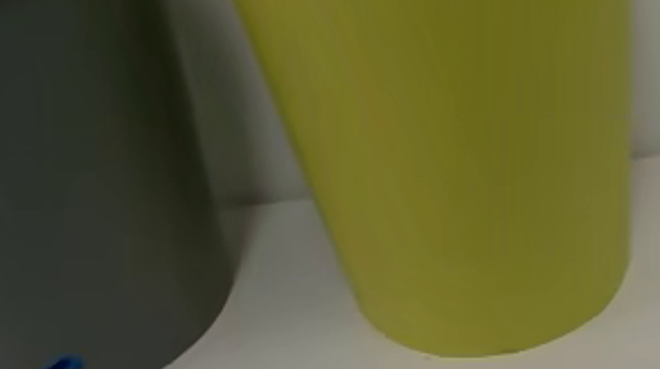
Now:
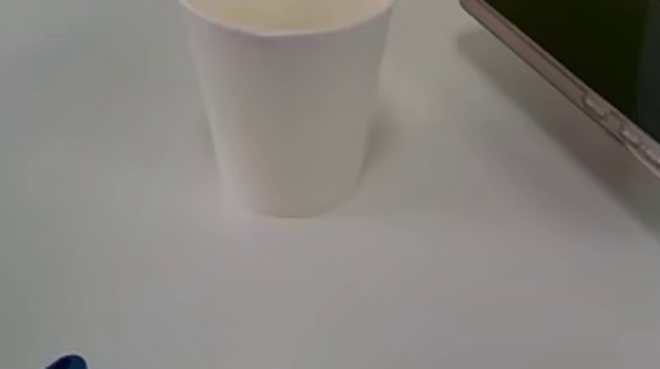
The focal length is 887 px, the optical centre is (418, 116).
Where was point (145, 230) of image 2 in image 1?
out of view
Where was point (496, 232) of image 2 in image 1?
out of view
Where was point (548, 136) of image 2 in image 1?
out of view
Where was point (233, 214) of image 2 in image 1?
out of view
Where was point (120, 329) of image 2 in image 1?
out of view
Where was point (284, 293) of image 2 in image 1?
out of view
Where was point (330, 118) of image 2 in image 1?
out of view
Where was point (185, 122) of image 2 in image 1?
out of view
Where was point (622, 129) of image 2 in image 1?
out of view
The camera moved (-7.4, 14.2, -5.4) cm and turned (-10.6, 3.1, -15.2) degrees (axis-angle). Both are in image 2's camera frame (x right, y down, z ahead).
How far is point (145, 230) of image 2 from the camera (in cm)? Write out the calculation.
Same point in image 1: out of view, so can't triangulate
Depth ~ 30.0 cm
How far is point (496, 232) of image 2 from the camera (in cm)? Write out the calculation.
Same point in image 1: out of view, so can't triangulate
Depth ~ 31.2 cm
